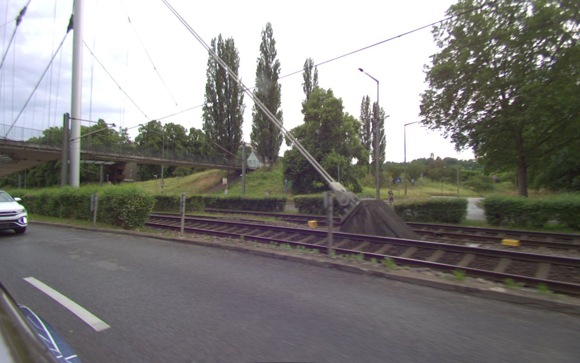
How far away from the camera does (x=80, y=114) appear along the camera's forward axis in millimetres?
29055

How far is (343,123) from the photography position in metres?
40.8

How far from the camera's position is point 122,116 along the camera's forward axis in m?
34.4

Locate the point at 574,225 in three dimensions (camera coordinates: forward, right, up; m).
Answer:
(10.43, 10.01, -1.51)

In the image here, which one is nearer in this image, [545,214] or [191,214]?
[545,214]

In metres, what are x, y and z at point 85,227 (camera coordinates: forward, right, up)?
(11.47, -7.63, -1.73)

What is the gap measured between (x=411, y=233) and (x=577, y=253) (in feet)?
12.7

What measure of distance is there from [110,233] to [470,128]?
2526 centimetres

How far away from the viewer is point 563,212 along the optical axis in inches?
409

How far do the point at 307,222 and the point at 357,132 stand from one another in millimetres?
30157

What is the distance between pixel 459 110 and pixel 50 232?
26.2 meters

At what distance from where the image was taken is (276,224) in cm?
1206

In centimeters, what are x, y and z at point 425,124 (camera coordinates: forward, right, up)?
(2820, 1306, 506)

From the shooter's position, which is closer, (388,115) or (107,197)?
(107,197)

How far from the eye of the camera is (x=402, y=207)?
1427 centimetres

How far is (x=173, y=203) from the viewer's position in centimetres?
1826

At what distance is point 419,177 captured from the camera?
7110 cm

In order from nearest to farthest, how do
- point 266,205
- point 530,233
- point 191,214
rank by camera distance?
point 530,233, point 191,214, point 266,205

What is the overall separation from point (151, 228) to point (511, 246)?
519 inches

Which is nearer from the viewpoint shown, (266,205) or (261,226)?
(261,226)

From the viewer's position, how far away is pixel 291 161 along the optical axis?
4156cm

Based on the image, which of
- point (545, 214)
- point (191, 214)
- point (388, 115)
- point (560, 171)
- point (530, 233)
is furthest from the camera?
point (560, 171)

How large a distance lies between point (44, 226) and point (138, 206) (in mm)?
4802
